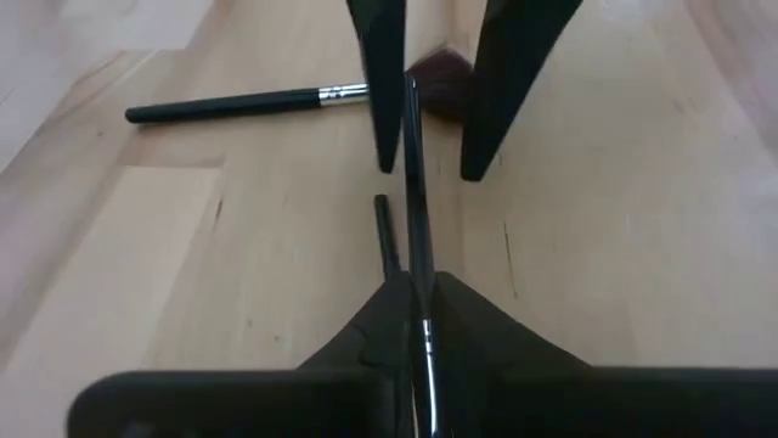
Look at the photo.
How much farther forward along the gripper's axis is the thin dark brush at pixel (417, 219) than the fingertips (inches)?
around 1.0 in

